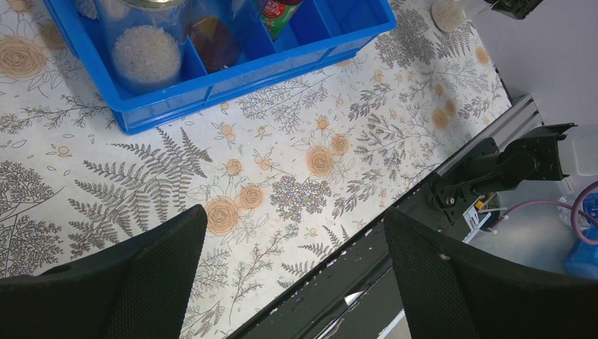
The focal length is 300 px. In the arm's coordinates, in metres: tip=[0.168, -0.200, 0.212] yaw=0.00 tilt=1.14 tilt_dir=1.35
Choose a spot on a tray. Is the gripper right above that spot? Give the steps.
Tray: at (233, 73)
Going straight down, the gripper lands at: (215, 226)
Error right in the picture ~ -0.009 m, ignoring height (the point only appears right of the landing spot because of the viewpoint)
Error up in the picture ~ 0.134 m
Picture right, in the arm's axes = (cos(yaw), sin(yaw)) = (cos(0.00), sin(0.00)) = (1.000, 0.000)
Picture up, in the arm's axes = (-sin(yaw), cos(yaw)) = (0.000, 1.000)
Move = error right * picture right + error up * picture up = -0.009 * (1.000, 0.000) + 0.134 * (0.000, 1.000) = (-0.009, 0.134) m
Target = tip + move = (0.168, -0.200) + (-0.009, 0.134) = (0.159, -0.066) m
Length of the move = sqrt((-0.009)**2 + 0.134**2) = 0.134 m
Lined up (within 0.02 m)? 0.134 >= 0.02, so no
